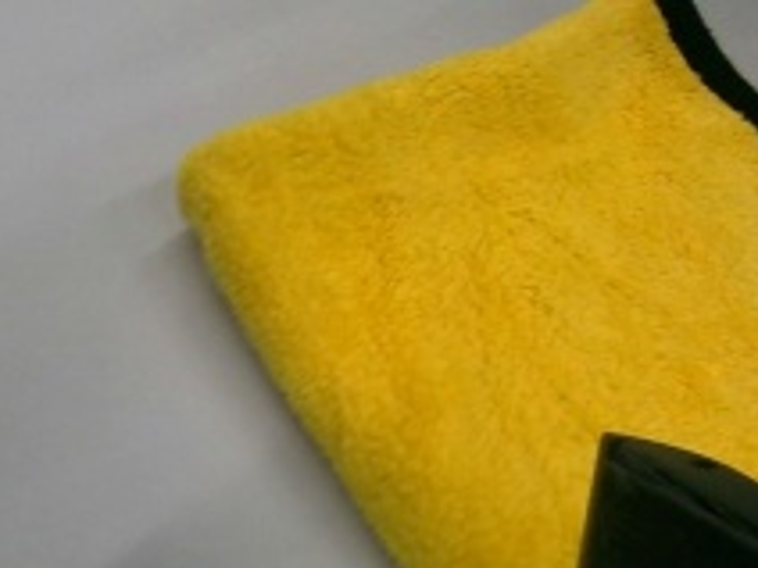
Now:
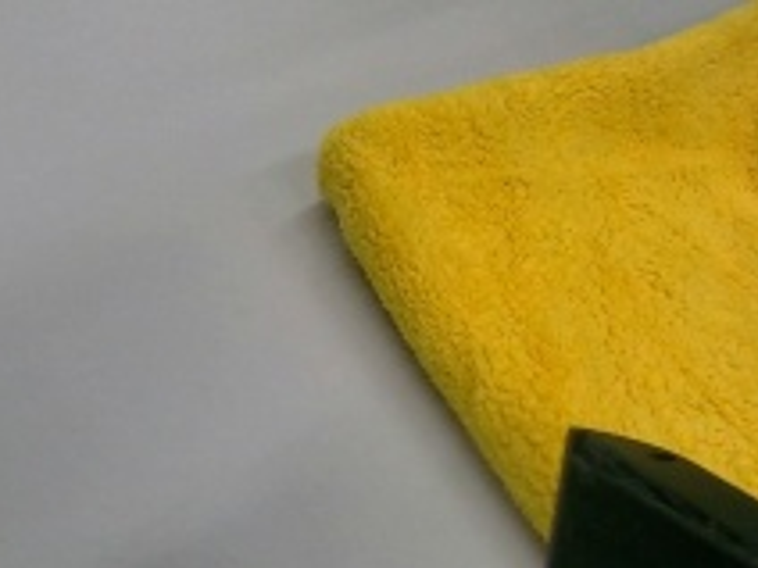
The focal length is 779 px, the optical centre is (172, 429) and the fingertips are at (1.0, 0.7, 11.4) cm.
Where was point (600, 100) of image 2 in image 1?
[473, 99]
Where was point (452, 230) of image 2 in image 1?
[319, 259]
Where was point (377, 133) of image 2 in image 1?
[235, 159]
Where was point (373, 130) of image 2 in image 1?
[231, 155]
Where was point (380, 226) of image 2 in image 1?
[242, 261]
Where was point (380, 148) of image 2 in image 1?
[239, 174]
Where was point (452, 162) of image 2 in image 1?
[317, 183]
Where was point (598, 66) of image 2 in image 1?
[468, 64]
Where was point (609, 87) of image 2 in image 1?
[481, 85]
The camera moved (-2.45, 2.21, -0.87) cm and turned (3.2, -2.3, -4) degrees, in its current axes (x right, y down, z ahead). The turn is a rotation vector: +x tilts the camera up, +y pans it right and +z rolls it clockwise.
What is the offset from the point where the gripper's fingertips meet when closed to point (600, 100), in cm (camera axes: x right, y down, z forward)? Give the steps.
In image 1: (473, 99)
Lens distortion: small
Without the rotation = (473, 99) rotated by (-3.2, 2.3, 4) degrees = (524, 167)
Parallax in x = 524 − 600 = -76 px
Pixels from centre = 524 − 172 = 352 px
Depth = (focal length × move right − pixels from centre × move ahead) / parallax = (779 × (-2.45) − 352 × (-0.87)) / (-76) = (-1908.55 − (-306.24)) / (-76) = -1602.31 / (-76) = 21.1 cm
Right of the camera = (x − centre x) × depth / focal length = (600 − 172) × 21.1 / 779 = 11.6 cm
Down from the camera = (y − centre y) × depth / focal length = (100 − 429) × 21.1 / 779 = -8.9 cm
From the fingertips = (right, down, depth) − fingertips = (11.6, -8.9, 21.1) − (1.0, 0.7, 11.4) = (10.6, -9.6, 9.7) cm
Between the fingers? no
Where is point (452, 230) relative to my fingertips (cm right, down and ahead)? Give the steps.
In image 1: (319, 259)
Lens distortion: small
Without the rotation = (319, 259) rotated by (-3.2, 2.3, 4) degrees = (360, 314)
Parallax in x = 360 − 452 = -92 px
Pixels from centre = 360 − 172 = 188 px
Depth = (focal length × move right − pixels from centre × move ahead) / parallax = (779 × (-2.45) − 188 × (-0.87)) / (-92) = (-1908.55 − (-163.56)) / (-92) = -1744.99 / (-92) = 19.0 cm
Right of the camera = (x − centre x) × depth / focal length = (452 − 172) × 19.0 / 779 = 6.8 cm
Down from the camera = (y − centre y) × depth / focal length = (230 − 429) × 19.0 / 779 = -4.9 cm
From the fingertips = (right, down, depth) − fingertips = (6.8, -4.9, 19.0) − (1.0, 0.7, 11.4) = (5.8, -5.6, 7.6) cm
Between the fingers? no
